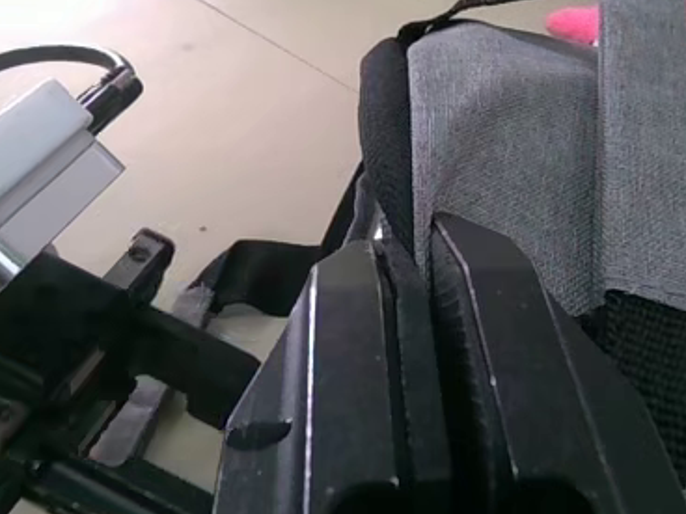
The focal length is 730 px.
Operator: Along the viewing direction, how far away is the surface at [517, 352]? I need it in millimetres. A rough figure will do. Just the number.
Robot: 66
Operator: Distance between the surface at [209, 69] and the surface at [150, 282] please
I need it in millimetres. A rough figure will do. Just the number.
Robot: 229
Operator: For this image, is the surface at [405, 215] less than 60 millimetres away from the camera?
Robot: No.
Operator: Is the camera more than 300 millimetres away from the surface at [125, 479]?
Robot: No.
